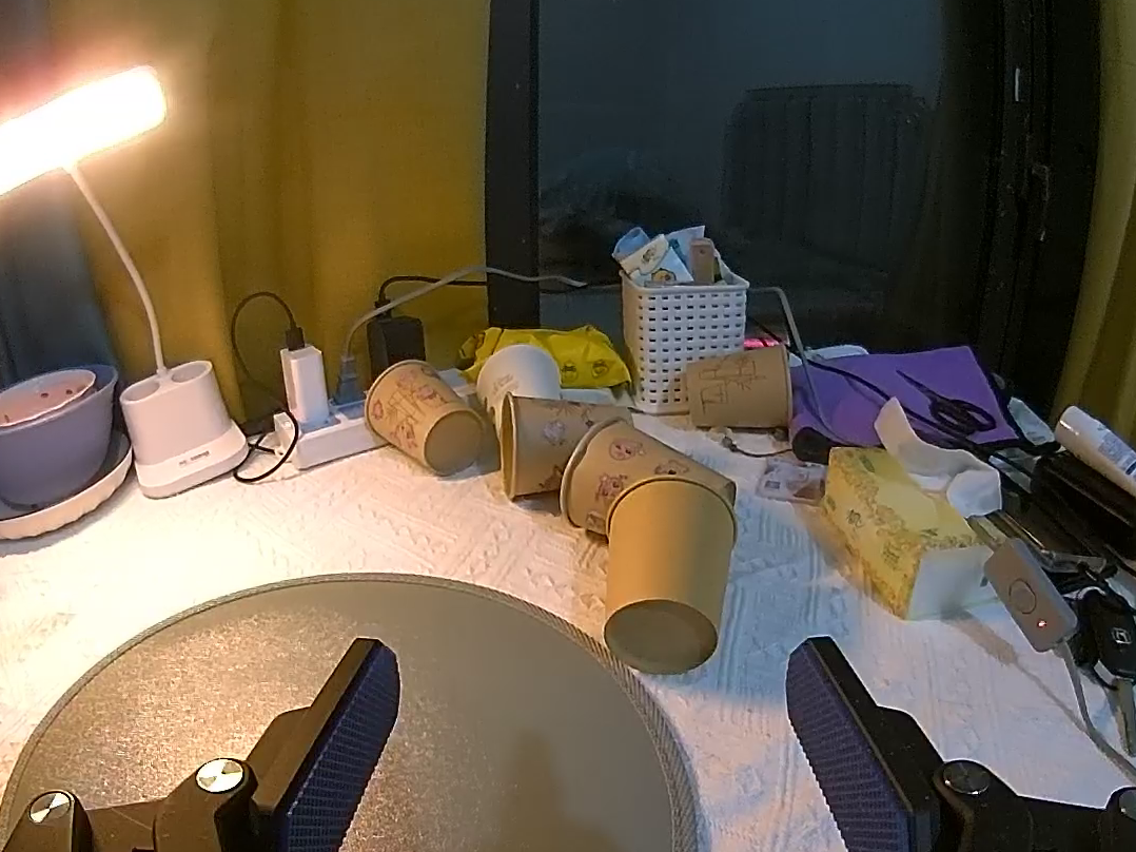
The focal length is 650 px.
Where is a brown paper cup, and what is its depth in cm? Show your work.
Position in the image: (673, 530)
Edges: (663, 673), (676, 479)
Span in the image = √((676 - 663)² + (673 - 479)²) = 194 px
Physical span ≈ 9.7 cm
Distance from the camera = focal length × physical span / span in the image = 650 × 9.7 / 194 = 32.5 cm
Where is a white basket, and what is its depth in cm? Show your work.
Position in the image: (673, 326)
Edges: (627, 346), (741, 343)
Span in the image = √((741 - 627)² + (346 - 343)²) = 114 px
Physical span ≈ 10.1 cm
Distance from the camera = focal length × physical span / span in the image = 650 × 10.1 / 114 = 57.6 cm
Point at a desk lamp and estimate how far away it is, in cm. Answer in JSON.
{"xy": [188, 441], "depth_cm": 47.8}
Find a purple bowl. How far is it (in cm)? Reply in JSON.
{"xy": [41, 460], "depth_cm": 36.8}
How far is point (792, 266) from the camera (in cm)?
88.2
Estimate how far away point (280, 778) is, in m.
0.073
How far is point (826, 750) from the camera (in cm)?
9.3
